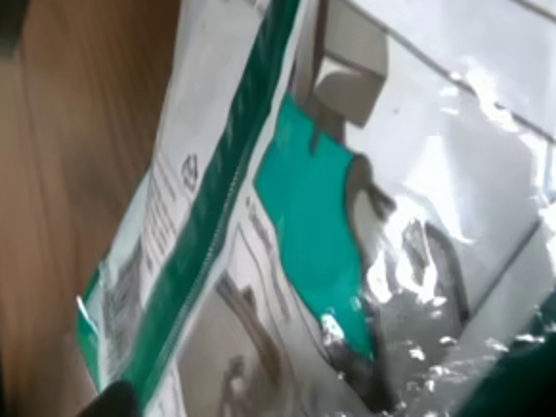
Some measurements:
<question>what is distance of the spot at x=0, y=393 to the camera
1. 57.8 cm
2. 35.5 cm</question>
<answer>2</answer>
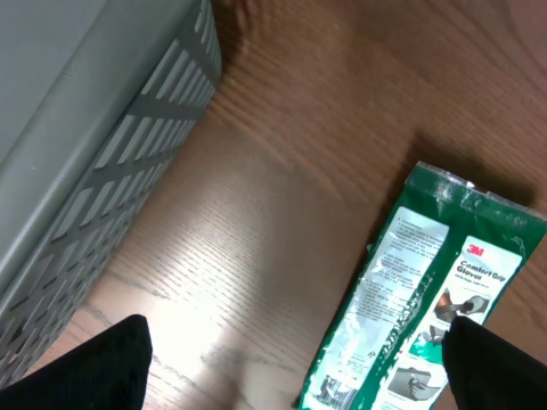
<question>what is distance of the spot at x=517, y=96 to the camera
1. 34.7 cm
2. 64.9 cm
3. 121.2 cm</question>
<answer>1</answer>
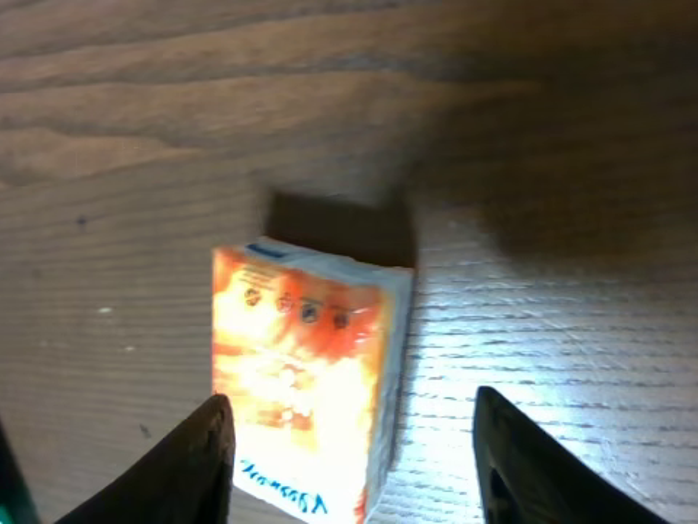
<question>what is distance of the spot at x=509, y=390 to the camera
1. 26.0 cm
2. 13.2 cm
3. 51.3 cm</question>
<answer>2</answer>
